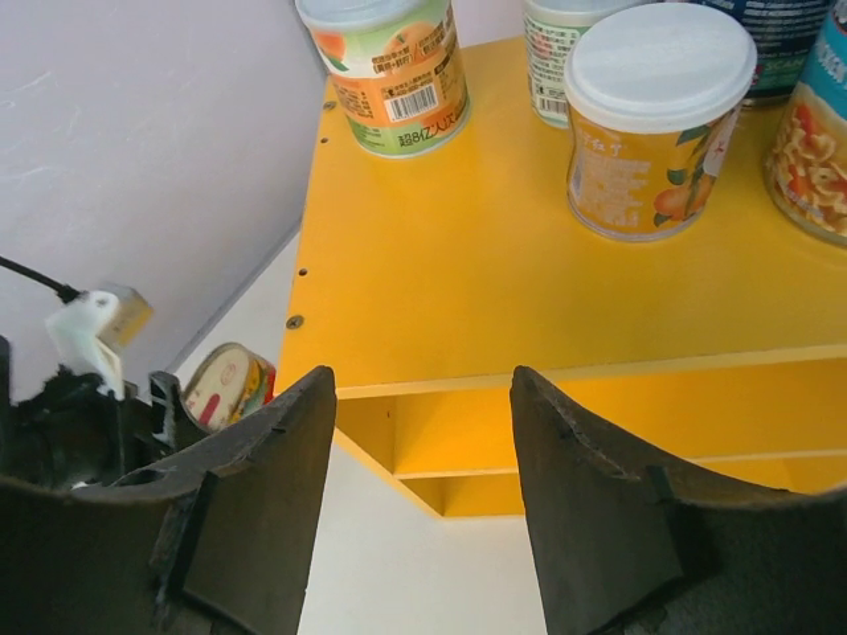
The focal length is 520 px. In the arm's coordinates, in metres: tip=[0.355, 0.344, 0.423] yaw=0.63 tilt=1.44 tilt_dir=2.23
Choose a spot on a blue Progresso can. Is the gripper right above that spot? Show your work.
Blue Progresso can: pixel (807, 162)
Going straight down, the gripper lands at: (462, 446)
Gap right in the picture ≈ 0.147 m
Gap up in the picture ≈ 0.092 m
Picture right, in the arm's axes = (cos(yaw), sin(yaw)) = (cos(0.63), sin(0.63)) = (0.808, 0.589)
Picture up, in the arm's axes = (-sin(yaw), cos(yaw)) = (-0.589, 0.808)
Move = gap right × picture right + gap up × picture up = 0.147 × (0.808, 0.589) + 0.092 × (-0.589, 0.808) = (0.065, 0.161) m
Goal = tip + move = (0.355, 0.344) + (0.065, 0.161) = (0.420, 0.505) m
Distance to move = √(0.065² + 0.161²) = 0.174 m
Lined up (within 0.02 m)? 0.174 ≥ 0.02, so no
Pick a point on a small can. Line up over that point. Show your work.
Small can: pixel (389, 52)
Going straight down, the gripper lands at: (462, 446)
Gap right in the picture ≈ -0.017 m
Gap up in the picture ≈ 0.173 m
Picture right, in the arm's axes = (cos(yaw), sin(yaw)) = (cos(0.63), sin(0.63)) = (0.808, 0.589)
Picture up, in the arm's axes = (-sin(yaw), cos(yaw)) = (-0.589, 0.808)
Move = gap right × picture right + gap up × picture up = -0.017 × (0.808, 0.589) + 0.173 × (-0.589, 0.808) = (-0.116, 0.130) m
Goal = tip + move = (0.355, 0.344) + (-0.116, 0.130) = (0.239, 0.474) m
Distance to move = √((-0.116)² + 0.130²) = 0.174 m
Lined up already (within 0.02 m)? 0.174 ≥ 0.02, so no
